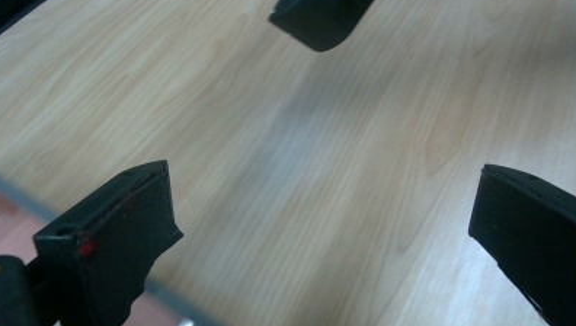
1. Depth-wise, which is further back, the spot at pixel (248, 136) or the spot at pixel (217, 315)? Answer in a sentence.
That would be the spot at pixel (248, 136).
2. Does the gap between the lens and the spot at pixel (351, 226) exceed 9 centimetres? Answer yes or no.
yes
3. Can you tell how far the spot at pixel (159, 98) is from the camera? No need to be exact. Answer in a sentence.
Its depth is about 28 centimetres.
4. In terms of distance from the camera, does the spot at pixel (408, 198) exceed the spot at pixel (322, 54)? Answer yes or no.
no
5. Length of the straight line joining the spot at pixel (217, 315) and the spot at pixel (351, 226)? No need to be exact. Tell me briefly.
About 10 centimetres, straight-line.
